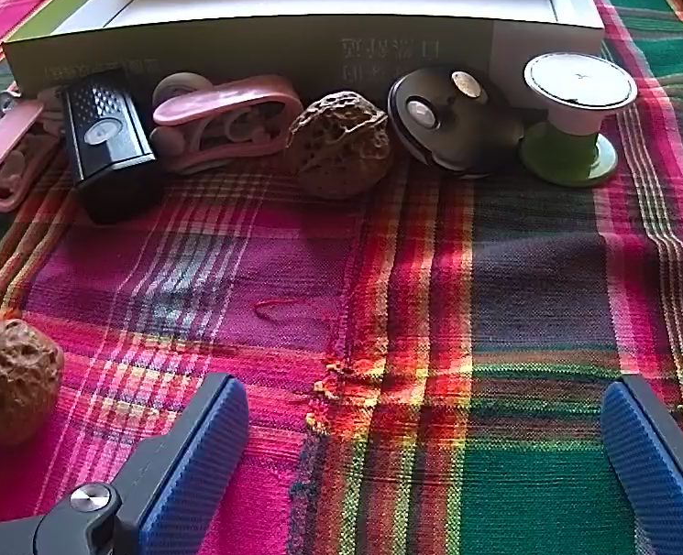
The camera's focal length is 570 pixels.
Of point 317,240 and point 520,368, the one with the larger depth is point 317,240.
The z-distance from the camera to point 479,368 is 4.9 in.
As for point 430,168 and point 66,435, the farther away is point 430,168.
